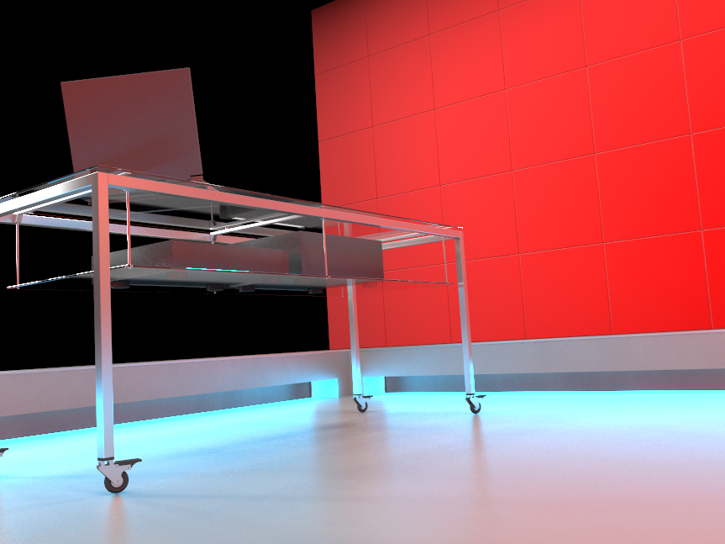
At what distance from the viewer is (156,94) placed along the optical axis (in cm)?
183

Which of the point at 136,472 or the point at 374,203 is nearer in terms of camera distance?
the point at 136,472

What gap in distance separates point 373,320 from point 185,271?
331cm

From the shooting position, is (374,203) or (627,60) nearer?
(627,60)

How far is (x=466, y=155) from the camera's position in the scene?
4.64m

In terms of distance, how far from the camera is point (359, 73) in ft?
17.0

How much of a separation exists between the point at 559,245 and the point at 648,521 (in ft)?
10.8

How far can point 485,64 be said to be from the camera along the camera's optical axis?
458cm

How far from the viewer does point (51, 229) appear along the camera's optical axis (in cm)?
366

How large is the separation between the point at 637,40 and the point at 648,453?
3000 millimetres

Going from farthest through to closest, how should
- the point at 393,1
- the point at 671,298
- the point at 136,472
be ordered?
the point at 393,1, the point at 671,298, the point at 136,472

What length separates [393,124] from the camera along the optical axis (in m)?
4.99

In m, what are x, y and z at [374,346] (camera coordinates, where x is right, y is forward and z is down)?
(0.08, 5.01, 0.50)

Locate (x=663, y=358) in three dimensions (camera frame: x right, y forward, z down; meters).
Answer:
(1.25, 3.12, 0.36)

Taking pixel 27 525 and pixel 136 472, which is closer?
pixel 27 525

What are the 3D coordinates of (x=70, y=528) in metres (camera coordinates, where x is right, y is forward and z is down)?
(-0.49, 1.24, 0.43)

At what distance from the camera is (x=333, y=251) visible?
95.5 inches

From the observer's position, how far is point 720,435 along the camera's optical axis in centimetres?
189

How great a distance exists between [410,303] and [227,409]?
1.61 metres

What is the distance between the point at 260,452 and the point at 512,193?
9.34 ft

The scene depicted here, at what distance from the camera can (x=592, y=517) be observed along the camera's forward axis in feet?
3.69

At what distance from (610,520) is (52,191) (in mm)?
1336

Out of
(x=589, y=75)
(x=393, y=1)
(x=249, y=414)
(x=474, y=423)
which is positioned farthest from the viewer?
(x=393, y=1)
